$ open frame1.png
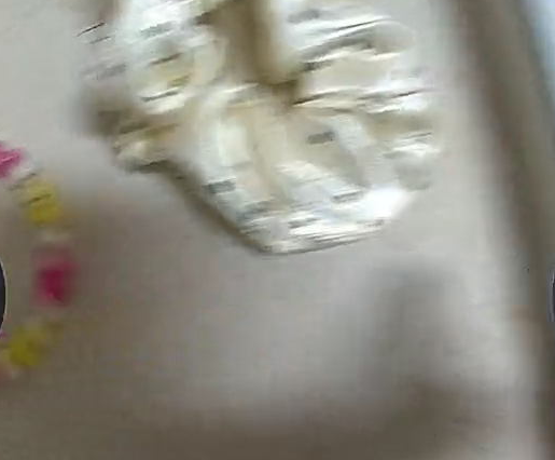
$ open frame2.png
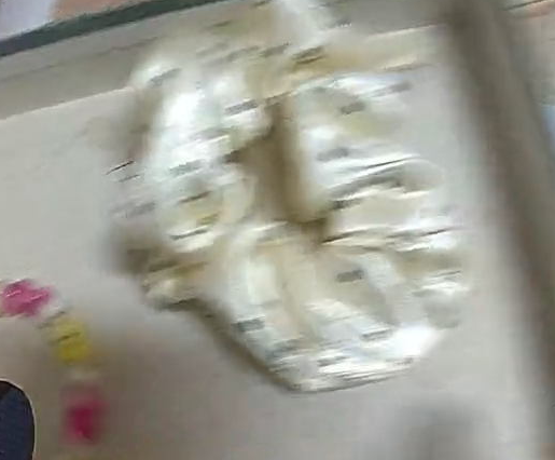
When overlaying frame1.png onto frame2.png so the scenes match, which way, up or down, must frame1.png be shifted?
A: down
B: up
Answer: A
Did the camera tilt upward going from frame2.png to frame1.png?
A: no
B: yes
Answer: A
